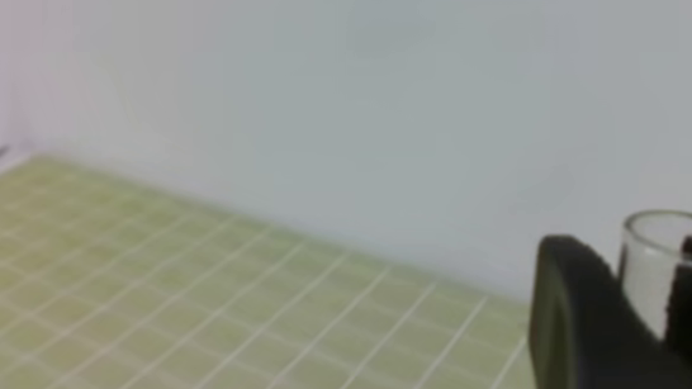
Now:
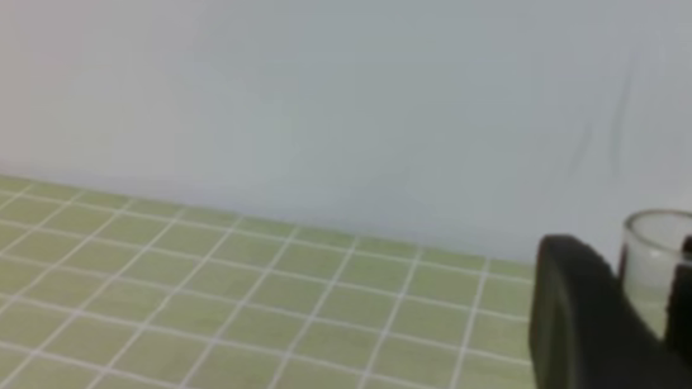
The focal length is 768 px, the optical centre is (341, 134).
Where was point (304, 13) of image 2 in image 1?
[512, 118]
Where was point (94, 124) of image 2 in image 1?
[325, 187]
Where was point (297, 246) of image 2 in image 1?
[489, 313]
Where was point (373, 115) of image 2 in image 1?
[566, 210]
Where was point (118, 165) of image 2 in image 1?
[341, 222]
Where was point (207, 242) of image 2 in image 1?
[412, 299]
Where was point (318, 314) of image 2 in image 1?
[506, 379]
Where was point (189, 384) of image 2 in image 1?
out of view
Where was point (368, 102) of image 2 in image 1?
[562, 197]
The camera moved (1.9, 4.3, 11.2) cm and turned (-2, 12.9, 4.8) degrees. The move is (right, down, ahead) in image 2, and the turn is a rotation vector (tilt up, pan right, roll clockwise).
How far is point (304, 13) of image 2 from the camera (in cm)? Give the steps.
Same point in image 1: (512, 118)
Lens distortion: small
With the camera's turn undone = (512, 118) rotated by (2, -12.9, -4.8) degrees = (334, 85)
Disparity in y = 85 - 13 = 72 px
Pixels from centre = 85 - 134 = -49 px
Depth = (focal length * move down - pixels from centre * move ahead) / disparity = (768 * 4.3 - (-49) * 11.2) / 72 = (3302.4 - (-548.8)) / 72 = 3851.2 / 72 = 53.5 cm
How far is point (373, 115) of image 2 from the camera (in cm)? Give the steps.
Same point in image 1: (566, 210)
Lens distortion: small
With the camera's turn undone = (566, 210) rotated by (2, -12.9, -4.8) degrees = (391, 169)
Disparity in y = 169 - 115 = 54 px
Pixels from centre = 169 - 134 = 35 px
Depth = (focal length * move down - pixels from centre * move ahead) / disparity = (768 * 4.3 - 35 * 11.2) / 54 = (3302.4 - 392) / 54 = 2910.4 / 54 = 53.9 cm
